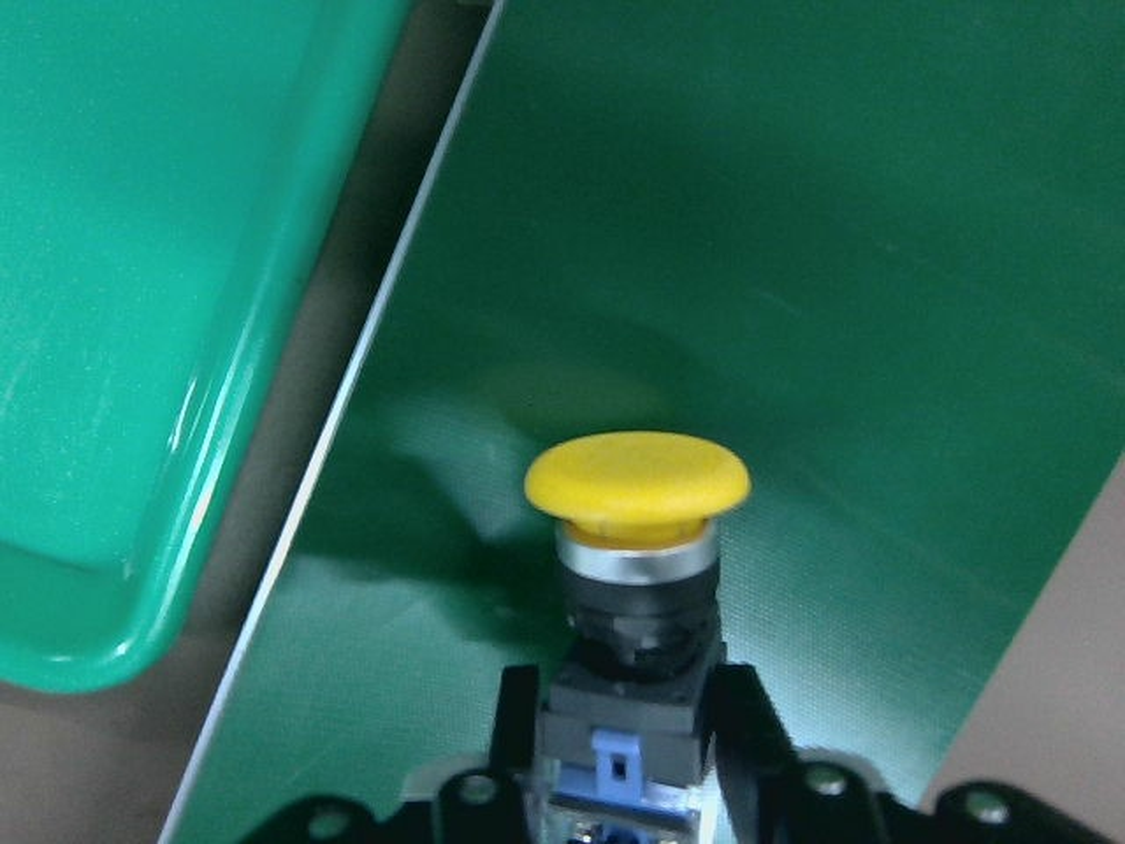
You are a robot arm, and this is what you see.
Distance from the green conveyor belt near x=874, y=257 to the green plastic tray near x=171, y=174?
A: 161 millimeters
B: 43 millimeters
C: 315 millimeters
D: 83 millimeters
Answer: A: 161 millimeters
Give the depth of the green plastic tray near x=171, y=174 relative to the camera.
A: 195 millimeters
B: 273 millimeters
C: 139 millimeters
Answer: A: 195 millimeters
